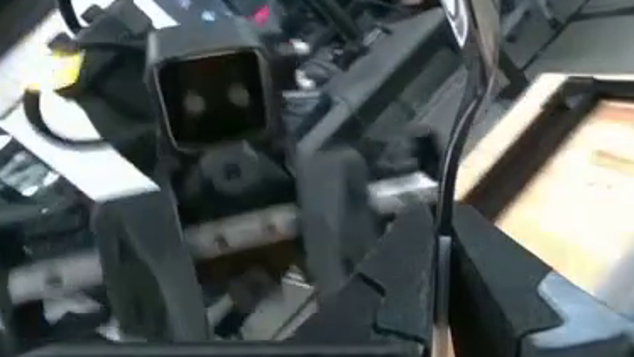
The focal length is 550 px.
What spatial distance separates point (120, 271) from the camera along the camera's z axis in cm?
21.0

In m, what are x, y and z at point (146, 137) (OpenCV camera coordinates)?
(-0.081, -0.020, 0.276)

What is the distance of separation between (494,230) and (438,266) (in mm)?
12

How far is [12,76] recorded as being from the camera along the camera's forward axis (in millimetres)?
3213

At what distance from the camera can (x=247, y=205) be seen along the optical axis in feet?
0.788

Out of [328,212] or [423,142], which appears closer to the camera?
[328,212]

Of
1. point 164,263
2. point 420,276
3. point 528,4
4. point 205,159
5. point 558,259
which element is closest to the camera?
point 420,276

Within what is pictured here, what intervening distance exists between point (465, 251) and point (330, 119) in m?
0.964

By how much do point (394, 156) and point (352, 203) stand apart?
4.1cm

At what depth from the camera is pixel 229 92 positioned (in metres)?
0.237

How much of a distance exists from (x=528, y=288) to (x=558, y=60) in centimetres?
309.3

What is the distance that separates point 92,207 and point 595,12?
324.7 centimetres

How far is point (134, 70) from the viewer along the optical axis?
28.2 cm

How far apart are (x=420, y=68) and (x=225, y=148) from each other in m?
0.836

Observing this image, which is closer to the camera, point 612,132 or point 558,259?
point 558,259

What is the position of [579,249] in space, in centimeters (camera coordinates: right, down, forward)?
(25.3, 6.9, 50.7)

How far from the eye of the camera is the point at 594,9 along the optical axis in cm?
290.3

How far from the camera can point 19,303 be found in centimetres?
22.1

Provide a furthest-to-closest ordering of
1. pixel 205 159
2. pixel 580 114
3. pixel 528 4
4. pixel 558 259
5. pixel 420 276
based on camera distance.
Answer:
pixel 528 4, pixel 580 114, pixel 558 259, pixel 205 159, pixel 420 276

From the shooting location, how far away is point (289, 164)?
0.247 m

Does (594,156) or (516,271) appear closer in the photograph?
(516,271)

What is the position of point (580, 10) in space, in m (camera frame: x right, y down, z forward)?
(1.575, -0.997, 3.029)

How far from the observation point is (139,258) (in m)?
0.208
